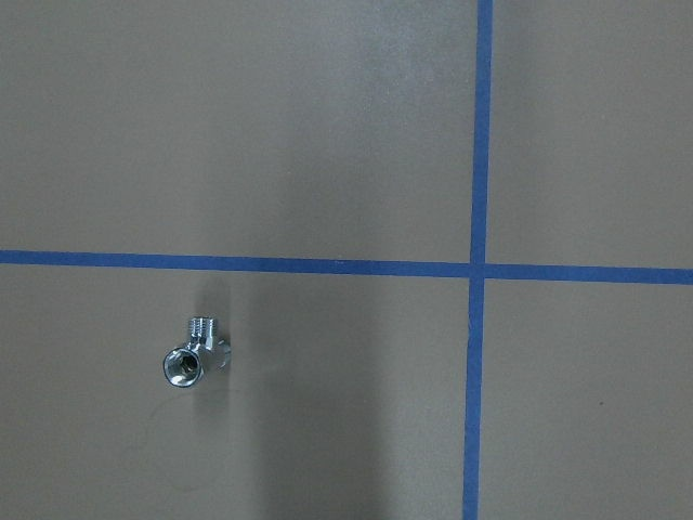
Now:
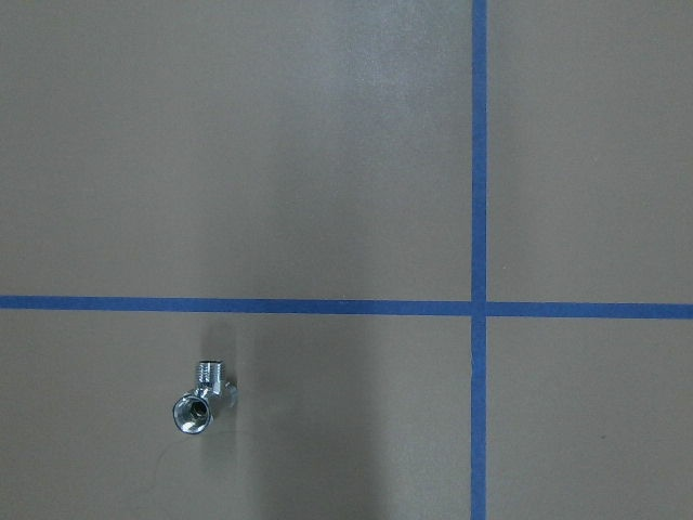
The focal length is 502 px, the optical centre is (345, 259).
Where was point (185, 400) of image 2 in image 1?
[176, 353]
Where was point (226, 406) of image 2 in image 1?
[219, 364]
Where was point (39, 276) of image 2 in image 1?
[37, 231]
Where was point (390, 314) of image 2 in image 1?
[386, 275]
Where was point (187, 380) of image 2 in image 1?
[181, 337]
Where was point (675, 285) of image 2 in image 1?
[680, 250]
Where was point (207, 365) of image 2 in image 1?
[199, 320]
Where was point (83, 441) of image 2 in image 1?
[78, 396]
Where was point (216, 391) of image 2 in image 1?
[208, 347]
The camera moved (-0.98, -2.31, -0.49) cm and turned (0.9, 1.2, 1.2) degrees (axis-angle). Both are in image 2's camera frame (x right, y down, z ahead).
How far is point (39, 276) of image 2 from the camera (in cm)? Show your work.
Match in image 1: (37, 231)
Lens distortion: small
Corrected for the turn = (37, 231) rotated by (-0.9, -1.2, -1.2) degrees = (22, 245)
Parallax in y = 245 − 276 = -31 px
Pixels from centre = 245 − 259 = -14 px
Depth = (focal length × move down − pixels from centre × move ahead) ÷ parallax = (502 × (-2.31) − (-14) × (-0.49)) ÷ (-31) = (-1159.62 − 6.86) ÷ (-31) = -1166.48 ÷ (-31) = 37.6 cm
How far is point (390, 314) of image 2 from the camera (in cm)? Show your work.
Match in image 1: (386, 275)
Lens distortion: small
Corrected for the turn = (386, 275) rotated by (-0.9, -1.2, -1.2) degrees = (376, 282)
Parallax in y = 282 − 314 = -32 px
Pixels from centre = 282 − 259 = 23 px
Depth = (focal length × move down − pixels from centre × move ahead) ÷ parallax = (502 × (-2.31) − 23 × (-0.49)) ÷ (-32) = (-1159.62 − (-11.27)) ÷ (-32) = -1148.35 ÷ (-32) = 35.9 cm
